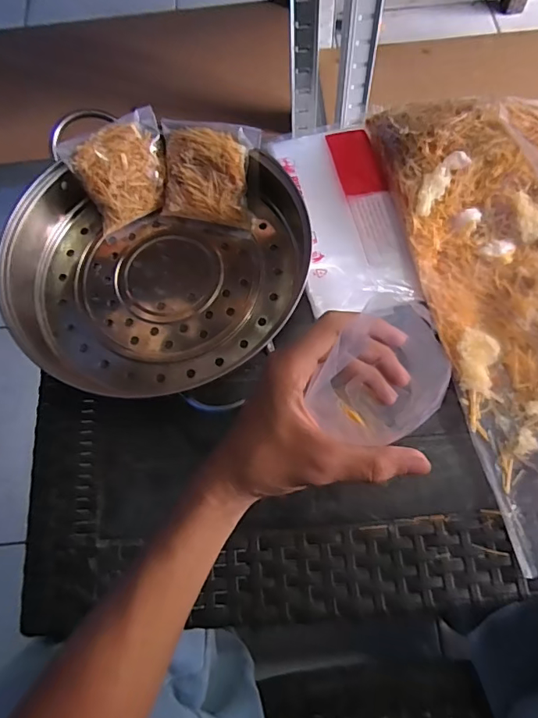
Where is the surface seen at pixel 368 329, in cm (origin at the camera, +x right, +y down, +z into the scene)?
(6.0, -1.8, 28.4)

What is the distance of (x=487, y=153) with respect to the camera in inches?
15.91

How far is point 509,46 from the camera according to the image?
850 millimetres

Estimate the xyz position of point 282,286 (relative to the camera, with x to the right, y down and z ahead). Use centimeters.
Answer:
(1.3, -6.7, 44.3)

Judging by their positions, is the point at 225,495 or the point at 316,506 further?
the point at 316,506

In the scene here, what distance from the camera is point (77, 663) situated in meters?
0.277

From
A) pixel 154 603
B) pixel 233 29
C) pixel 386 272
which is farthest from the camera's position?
pixel 233 29

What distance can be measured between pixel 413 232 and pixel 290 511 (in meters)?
0.260

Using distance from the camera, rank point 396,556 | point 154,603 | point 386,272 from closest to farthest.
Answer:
point 154,603 < point 396,556 < point 386,272

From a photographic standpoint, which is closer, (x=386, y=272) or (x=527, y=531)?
(x=527, y=531)

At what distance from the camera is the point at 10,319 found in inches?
15.69

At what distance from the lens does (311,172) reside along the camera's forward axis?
0.469 meters

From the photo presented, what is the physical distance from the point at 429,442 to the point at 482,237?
190mm

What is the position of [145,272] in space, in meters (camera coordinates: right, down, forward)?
(-0.118, -0.083, 0.463)

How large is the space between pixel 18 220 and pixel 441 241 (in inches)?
15.01

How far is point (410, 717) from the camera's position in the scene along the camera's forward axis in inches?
17.63

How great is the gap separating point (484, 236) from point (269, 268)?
0.648ft

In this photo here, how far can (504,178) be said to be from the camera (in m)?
0.419

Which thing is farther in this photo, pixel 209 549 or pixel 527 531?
pixel 527 531

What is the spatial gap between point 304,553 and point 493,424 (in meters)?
0.186

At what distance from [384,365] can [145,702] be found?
244mm

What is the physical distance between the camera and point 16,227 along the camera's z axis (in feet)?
1.424

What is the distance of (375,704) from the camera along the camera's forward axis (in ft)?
1.507
